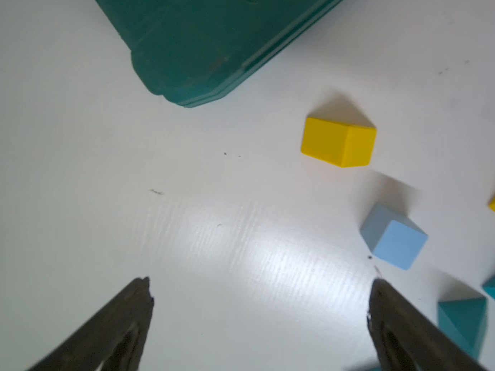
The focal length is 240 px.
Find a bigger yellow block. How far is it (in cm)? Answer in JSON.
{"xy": [340, 143], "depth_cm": 16.4}
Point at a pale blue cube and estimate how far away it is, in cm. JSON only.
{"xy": [395, 239], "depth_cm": 17.0}
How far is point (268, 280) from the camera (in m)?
0.22
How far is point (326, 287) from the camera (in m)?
0.22
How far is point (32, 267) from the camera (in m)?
0.24
